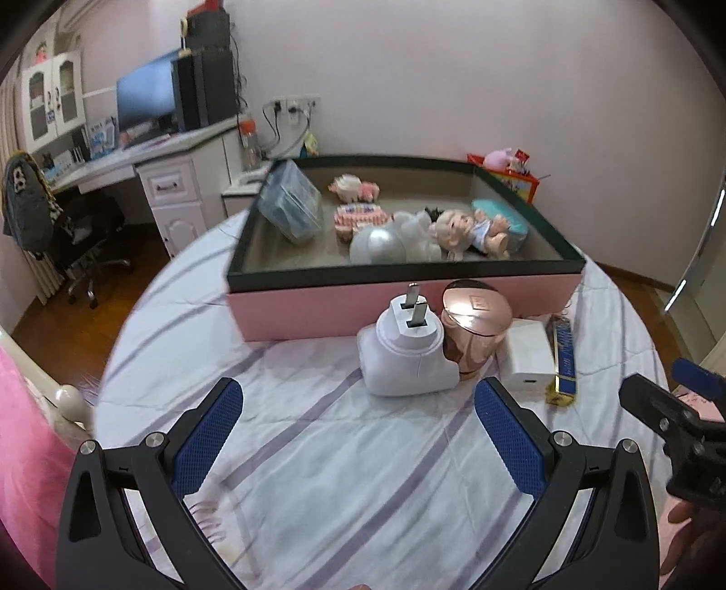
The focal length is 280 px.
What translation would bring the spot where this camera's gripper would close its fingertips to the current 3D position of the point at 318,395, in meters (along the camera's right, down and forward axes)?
(-0.023, 0.024, 0.030)

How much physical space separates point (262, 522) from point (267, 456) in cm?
3.9

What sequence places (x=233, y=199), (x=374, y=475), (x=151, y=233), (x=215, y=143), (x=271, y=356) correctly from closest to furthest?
(x=374, y=475) → (x=271, y=356) → (x=215, y=143) → (x=233, y=199) → (x=151, y=233)

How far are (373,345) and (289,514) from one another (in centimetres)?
10.4

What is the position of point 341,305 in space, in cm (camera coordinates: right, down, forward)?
(-0.9, 0.4, 17.4)

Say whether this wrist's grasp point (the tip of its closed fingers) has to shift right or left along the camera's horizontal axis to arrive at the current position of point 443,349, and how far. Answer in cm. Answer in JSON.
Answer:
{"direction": "right", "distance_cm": 5.2}

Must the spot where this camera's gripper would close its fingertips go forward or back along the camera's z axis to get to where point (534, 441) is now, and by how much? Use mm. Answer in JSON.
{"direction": "back", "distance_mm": 68}

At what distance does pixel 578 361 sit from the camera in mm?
175

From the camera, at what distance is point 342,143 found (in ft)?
4.039

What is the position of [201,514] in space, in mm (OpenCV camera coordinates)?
(-83, 115, 98)

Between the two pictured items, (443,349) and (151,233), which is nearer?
(443,349)

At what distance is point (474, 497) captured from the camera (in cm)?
11.4

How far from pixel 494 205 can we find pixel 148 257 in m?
1.899

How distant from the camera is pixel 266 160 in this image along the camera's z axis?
4.184 feet

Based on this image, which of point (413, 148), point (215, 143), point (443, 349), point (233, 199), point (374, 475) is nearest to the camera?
point (374, 475)

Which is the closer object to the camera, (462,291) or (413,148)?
(462,291)

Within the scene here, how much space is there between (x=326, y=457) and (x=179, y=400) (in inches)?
4.00

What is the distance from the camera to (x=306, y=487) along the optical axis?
0.391ft

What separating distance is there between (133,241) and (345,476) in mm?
2272

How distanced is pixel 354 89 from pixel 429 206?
110.4cm

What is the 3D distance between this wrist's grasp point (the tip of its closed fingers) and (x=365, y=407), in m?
0.039

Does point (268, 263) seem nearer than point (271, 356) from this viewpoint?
No

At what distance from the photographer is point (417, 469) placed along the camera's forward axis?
129 millimetres

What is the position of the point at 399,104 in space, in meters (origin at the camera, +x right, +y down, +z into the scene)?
(0.203, -0.910, 1.067)

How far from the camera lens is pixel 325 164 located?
32.6 cm

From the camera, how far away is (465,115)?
1.056m

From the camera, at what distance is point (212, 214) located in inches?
40.50
